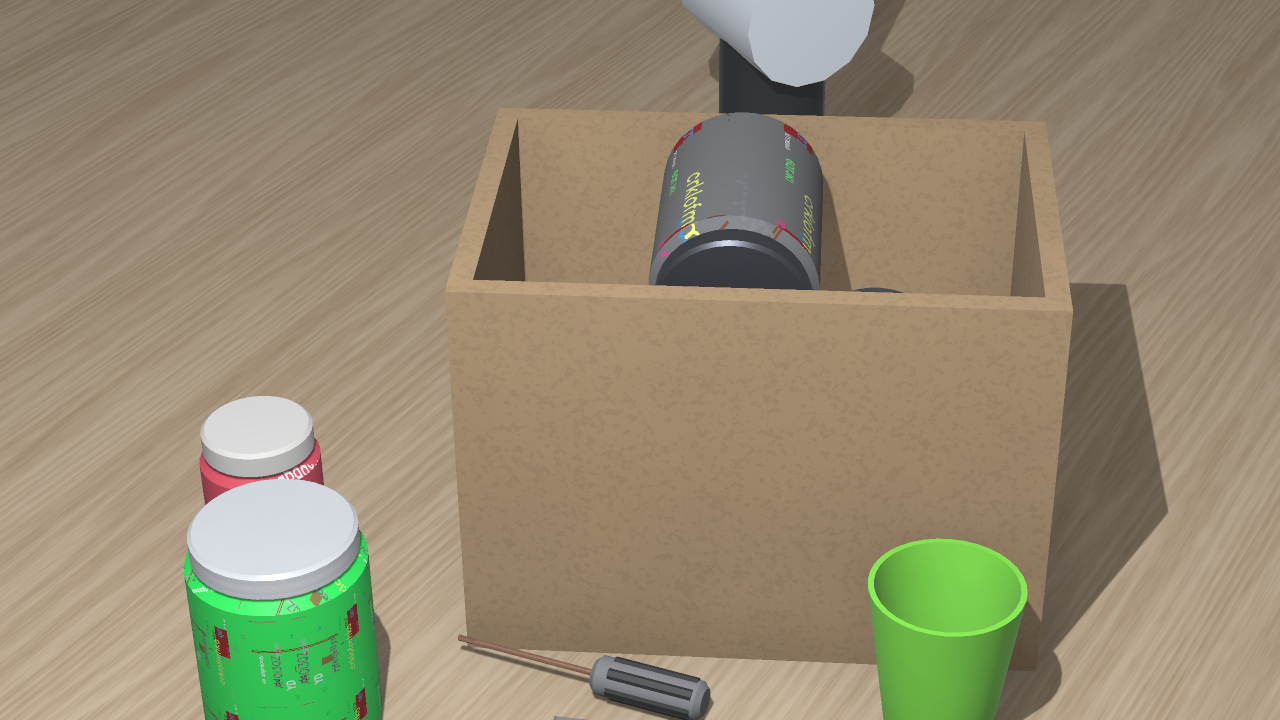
Operator: What distance is the cup seen at column 944, row 603 from the camera at?
(A) 254.7 cm (B) 55.5 cm (C) 118.9 cm
Robot: C
Operator: What distance is the jar seen at column 740, row 208 from the camera at?
(A) 72.0 cm (B) 116.0 cm
Robot: B
Operator: how far away is the screwdriver seen at column 631, row 683 from the camera in this shot
(A) 119.2 cm (B) 219.3 cm (C) 64.8 cm (D) 35.2 cm
Robot: A
Operator: Find the distance between point column 235, row 461 and the camera.
(A) 75.9 cm (B) 119.2 cm
Robot: B
Operator: Guess how far point column 1051, row 211 is from the lens.
(A) 182.3 cm (B) 119.0 cm
Robot: B
Operator: Which is nearer to us in this shot, point column 387, row 565 or point column 891, row 616?
(A) point column 387, row 565 (B) point column 891, row 616
Robot: B
Operator: What depth does the camera see point column 959, row 465 at?
(A) 240.7 cm (B) 55.8 cm (C) 499.7 cm (D) 115.9 cm
Robot: D
Operator: What's the z-distance of point column 759, row 592 from the camera?
(A) 84.0 cm (B) 58.2 cm (C) 121.2 cm
Robot: C
